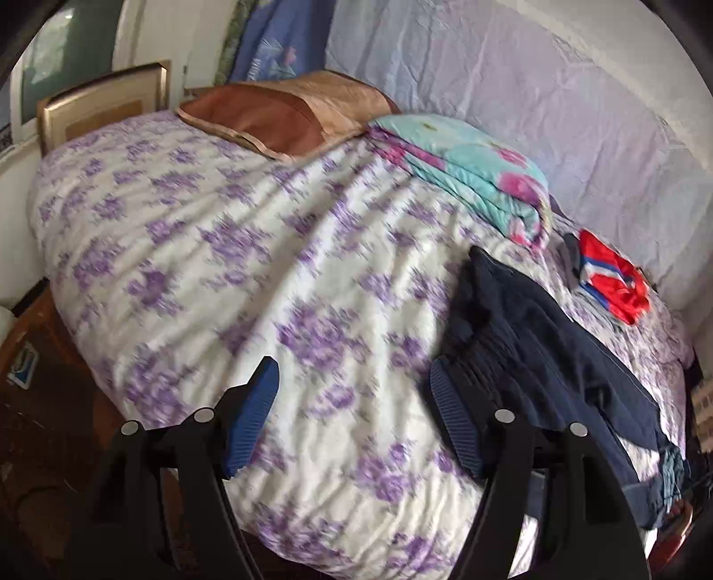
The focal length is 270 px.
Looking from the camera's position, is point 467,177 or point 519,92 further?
point 519,92

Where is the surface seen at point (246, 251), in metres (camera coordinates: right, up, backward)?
(-0.102, 0.040, -0.246)

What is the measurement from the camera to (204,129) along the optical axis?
398 mm

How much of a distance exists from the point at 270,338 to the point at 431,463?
0.493ft

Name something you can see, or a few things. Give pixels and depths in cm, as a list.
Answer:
- dark navy pants (543, 339): 28.0 cm
- folded turquoise floral quilt (481, 177): 47.2 cm
- brown satin pillow (285, 110): 40.9 cm
- bed (187, 250): 21.5 cm

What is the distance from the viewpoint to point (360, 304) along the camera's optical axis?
24.5 centimetres

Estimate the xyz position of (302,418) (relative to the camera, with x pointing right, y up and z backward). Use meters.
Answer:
(-0.033, -0.081, -0.163)

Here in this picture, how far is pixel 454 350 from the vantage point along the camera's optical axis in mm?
243

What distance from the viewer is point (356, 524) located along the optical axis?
0.130 meters

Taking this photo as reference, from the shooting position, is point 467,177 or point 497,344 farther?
point 467,177

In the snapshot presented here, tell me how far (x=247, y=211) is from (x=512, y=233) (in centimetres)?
46.8

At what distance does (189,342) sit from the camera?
0.167m

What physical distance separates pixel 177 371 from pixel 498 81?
0.985 m

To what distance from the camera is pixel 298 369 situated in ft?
0.607

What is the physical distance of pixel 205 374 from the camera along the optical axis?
158mm

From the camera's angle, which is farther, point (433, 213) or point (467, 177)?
point (467, 177)

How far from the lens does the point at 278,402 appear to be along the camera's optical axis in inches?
6.46

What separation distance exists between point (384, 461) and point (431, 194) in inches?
17.32
